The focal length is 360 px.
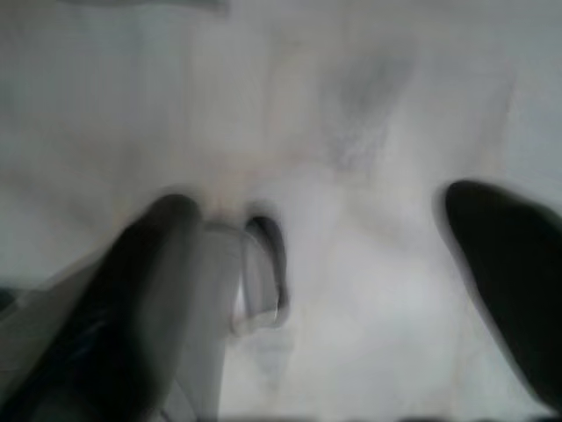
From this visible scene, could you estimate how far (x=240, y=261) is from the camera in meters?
0.376

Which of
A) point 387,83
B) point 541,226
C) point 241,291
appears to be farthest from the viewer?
point 387,83

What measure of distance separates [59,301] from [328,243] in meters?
0.564

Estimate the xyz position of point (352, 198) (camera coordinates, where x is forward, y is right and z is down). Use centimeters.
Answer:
(60.4, 12.7, -1.1)

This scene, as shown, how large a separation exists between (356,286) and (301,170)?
0.746ft

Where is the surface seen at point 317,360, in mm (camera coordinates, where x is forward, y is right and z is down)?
(638, 70, 285)

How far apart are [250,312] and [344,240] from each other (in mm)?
239

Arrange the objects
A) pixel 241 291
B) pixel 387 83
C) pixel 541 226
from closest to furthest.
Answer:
pixel 541 226 → pixel 241 291 → pixel 387 83

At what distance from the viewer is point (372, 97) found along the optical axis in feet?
1.933

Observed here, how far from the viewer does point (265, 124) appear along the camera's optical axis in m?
0.599

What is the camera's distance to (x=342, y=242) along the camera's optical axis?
2.005ft

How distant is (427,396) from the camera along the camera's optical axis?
0.642 metres

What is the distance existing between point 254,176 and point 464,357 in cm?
50.1

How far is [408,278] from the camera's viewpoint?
2.030ft

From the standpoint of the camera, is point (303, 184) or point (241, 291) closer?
point (241, 291)

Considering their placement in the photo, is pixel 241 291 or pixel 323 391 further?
pixel 323 391

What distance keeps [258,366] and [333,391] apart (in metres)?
0.151

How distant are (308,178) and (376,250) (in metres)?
0.174

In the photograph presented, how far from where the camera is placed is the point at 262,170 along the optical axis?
60.0cm

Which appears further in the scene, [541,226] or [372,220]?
[372,220]

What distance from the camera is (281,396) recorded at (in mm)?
644

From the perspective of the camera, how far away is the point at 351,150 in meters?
0.597

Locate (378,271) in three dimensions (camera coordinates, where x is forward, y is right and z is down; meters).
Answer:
(0.619, 0.177, 0.118)
